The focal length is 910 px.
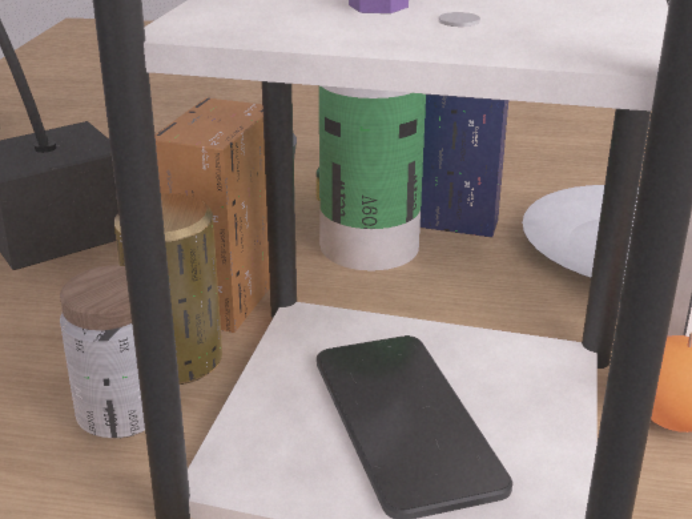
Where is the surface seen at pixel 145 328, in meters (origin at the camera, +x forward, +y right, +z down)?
(0.460, -0.101, 0.035)

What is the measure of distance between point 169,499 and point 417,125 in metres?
0.36

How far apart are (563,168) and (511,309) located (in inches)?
11.34

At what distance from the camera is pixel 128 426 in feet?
1.92

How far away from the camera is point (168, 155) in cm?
64.0

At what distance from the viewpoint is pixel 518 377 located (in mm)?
634

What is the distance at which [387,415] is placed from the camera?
584 millimetres

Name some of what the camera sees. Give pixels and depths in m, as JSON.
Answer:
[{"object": "coin", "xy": [459, 19], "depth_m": 0.418}, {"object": "phone", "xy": [411, 429], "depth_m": 0.574}, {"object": "jar", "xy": [101, 353], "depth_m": 0.553}]

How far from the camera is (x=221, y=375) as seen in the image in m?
0.65

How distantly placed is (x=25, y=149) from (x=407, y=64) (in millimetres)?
521

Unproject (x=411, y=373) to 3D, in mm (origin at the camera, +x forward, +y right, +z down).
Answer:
(623, 44, 76)

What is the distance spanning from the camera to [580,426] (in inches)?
23.26

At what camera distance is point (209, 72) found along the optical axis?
0.39 m

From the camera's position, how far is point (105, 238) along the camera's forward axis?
81.5 cm
